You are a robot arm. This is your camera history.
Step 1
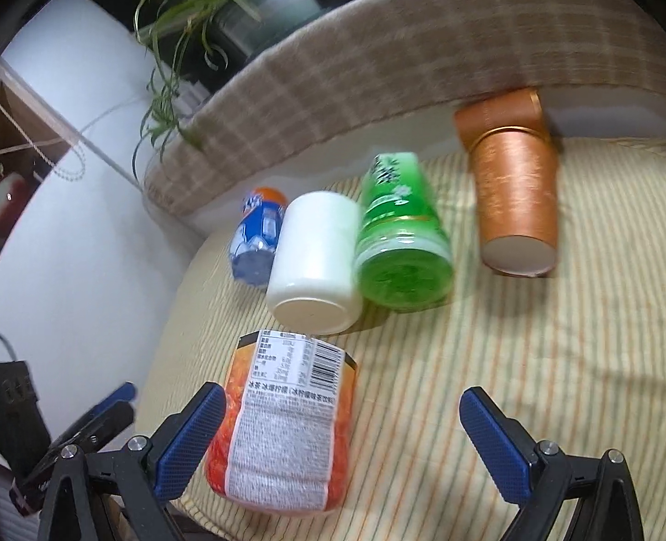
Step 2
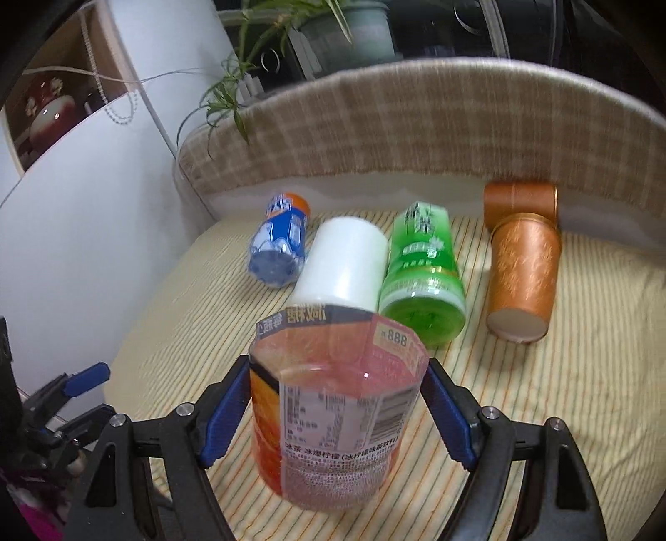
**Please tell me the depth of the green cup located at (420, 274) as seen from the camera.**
Along the camera's viewing axis, the green cup located at (420, 274) is 16.8 cm out.

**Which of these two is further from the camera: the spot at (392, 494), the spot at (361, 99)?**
From the camera's viewpoint, the farther of the spot at (392, 494) and the spot at (361, 99) is the spot at (361, 99).

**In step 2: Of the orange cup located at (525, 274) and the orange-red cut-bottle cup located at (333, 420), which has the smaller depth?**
In the depth comparison of the orange cup located at (525, 274) and the orange-red cut-bottle cup located at (333, 420), the closer one is the orange-red cut-bottle cup.

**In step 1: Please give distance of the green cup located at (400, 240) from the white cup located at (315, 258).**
The segment joining the green cup located at (400, 240) and the white cup located at (315, 258) has a length of 6.1 cm.

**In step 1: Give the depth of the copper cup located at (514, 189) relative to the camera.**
Along the camera's viewing axis, the copper cup located at (514, 189) is 13.8 cm out.

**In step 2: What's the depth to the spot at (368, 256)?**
The distance between the lens and the spot at (368, 256) is 20.3 cm.

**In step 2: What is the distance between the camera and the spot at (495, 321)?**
The camera depth at the spot at (495, 321) is 16.4 cm.

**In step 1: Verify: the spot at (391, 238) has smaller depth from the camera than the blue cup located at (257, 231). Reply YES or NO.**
YES.

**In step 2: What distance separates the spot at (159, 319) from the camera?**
By my estimate, the spot at (159, 319) is 34.8 cm from the camera.

